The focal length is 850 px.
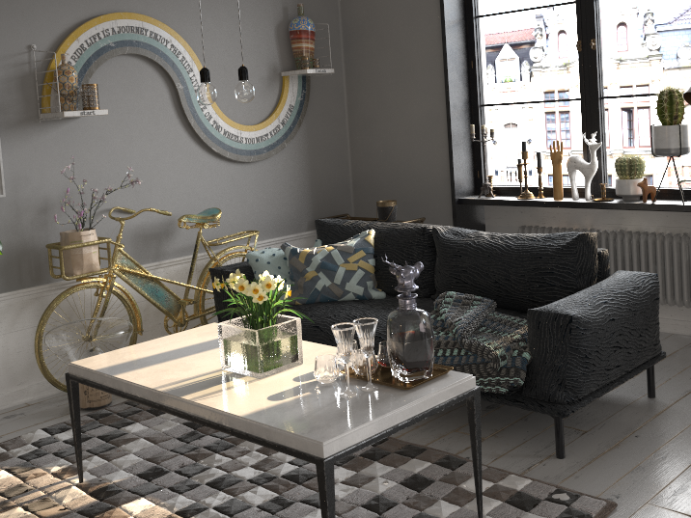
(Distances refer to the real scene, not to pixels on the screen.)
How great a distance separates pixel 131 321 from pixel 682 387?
2.90m

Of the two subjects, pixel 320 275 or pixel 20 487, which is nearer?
pixel 20 487

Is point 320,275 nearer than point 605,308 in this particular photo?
No

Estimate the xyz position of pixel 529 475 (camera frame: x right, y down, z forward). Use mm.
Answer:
(697, 812, 3328)

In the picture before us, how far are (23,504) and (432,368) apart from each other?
164 centimetres

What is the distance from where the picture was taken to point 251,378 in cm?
304

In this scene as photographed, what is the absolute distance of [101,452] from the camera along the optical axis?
380cm

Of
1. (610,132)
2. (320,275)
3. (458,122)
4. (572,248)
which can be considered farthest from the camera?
(610,132)

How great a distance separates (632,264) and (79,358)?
316cm

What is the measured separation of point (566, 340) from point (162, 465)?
5.61 ft

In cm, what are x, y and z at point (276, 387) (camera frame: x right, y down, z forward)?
(-23, 43, 293)

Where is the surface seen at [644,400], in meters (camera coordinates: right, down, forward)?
(1.37, 0.65, 3.99)

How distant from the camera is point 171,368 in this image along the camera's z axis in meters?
3.24

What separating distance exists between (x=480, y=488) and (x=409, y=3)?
3.64 m

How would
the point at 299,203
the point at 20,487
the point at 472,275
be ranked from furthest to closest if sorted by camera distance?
the point at 299,203 → the point at 472,275 → the point at 20,487

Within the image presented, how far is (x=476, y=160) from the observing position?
5.71 meters

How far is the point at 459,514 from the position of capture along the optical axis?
9.93 feet

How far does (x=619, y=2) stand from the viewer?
36189mm

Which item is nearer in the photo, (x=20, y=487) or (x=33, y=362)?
(x=20, y=487)

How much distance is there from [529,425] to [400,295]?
4.11 feet

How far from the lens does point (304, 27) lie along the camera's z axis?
5607 millimetres

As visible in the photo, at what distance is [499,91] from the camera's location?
41.3 meters

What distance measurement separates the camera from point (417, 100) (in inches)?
225
